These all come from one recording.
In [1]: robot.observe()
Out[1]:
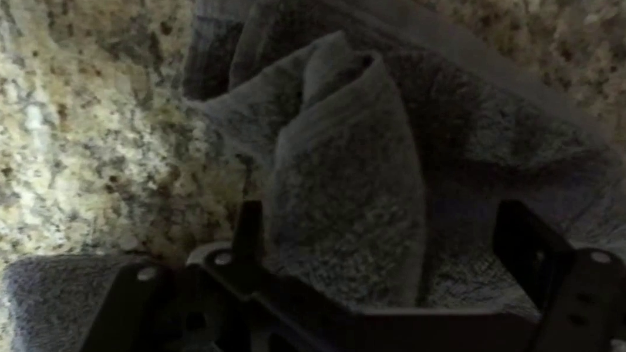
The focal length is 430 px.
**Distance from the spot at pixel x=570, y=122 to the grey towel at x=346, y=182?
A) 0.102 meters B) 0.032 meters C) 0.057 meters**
A

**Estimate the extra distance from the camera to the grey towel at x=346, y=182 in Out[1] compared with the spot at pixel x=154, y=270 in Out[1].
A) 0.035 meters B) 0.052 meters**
A

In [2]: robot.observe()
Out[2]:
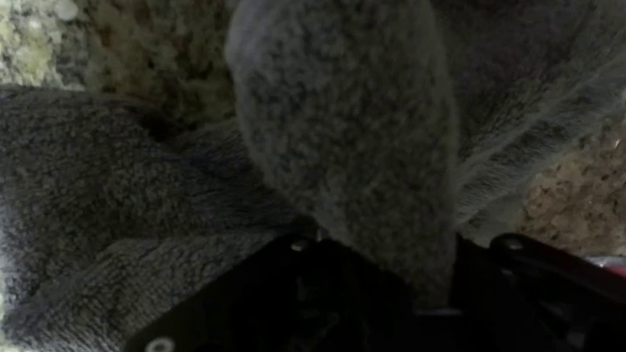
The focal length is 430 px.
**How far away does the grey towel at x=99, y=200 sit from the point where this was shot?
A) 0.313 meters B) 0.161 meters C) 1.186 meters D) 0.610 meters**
B

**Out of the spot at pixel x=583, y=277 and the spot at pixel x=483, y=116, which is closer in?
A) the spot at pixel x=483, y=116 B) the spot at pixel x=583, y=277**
B

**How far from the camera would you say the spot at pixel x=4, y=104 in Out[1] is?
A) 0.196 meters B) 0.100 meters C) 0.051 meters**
A

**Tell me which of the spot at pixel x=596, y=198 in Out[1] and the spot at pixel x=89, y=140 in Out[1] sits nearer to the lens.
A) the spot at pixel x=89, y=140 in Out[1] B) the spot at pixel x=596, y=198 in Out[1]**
B

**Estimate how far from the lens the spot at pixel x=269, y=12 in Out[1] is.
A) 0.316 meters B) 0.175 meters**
B

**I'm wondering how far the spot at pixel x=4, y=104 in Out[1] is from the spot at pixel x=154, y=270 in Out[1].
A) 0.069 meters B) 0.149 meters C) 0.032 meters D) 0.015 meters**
B

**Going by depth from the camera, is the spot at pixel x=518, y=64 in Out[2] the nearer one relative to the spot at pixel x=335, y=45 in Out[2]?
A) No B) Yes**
A

